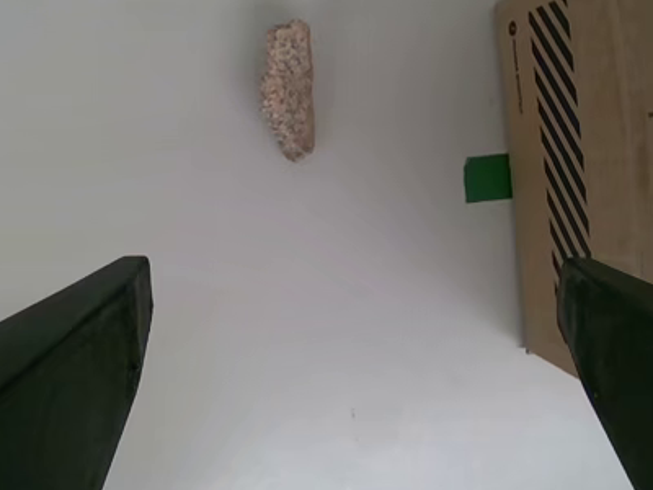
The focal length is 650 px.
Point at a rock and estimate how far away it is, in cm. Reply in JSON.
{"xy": [286, 87], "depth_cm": 31.4}
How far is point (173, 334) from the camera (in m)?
0.341
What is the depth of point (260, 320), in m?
0.347
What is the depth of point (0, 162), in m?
0.329
